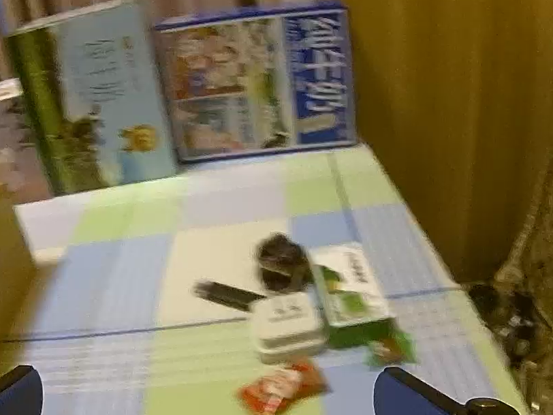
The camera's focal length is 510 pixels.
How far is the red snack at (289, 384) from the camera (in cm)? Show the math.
Physical size ≈ 6.5 cm
Edge pixels: (248, 408), (317, 369)
Apparent size = √((317 - 248)² + (408 - 369)²) = 79 px
Distance = focal length · physical size / apparent size = 510 · 6.5 / 79 = 42.0 cm
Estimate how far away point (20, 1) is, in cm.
141.3
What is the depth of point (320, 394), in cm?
40.2
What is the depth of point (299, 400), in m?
0.402
